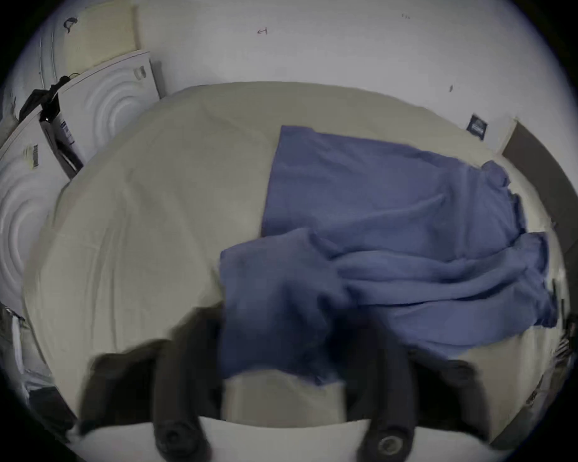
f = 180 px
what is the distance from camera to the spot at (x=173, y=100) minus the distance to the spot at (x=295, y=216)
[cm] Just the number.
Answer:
34.2
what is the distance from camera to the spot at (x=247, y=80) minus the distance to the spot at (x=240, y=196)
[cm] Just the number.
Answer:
49.7
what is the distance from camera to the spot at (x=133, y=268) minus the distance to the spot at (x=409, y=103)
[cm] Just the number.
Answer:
-46.5
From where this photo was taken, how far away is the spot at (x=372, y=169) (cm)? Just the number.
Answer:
19.8
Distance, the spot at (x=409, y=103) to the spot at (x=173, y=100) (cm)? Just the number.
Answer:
107.4
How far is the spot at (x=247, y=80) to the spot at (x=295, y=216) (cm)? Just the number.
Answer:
92.8
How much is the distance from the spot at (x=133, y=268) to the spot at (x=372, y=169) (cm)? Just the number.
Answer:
28.7
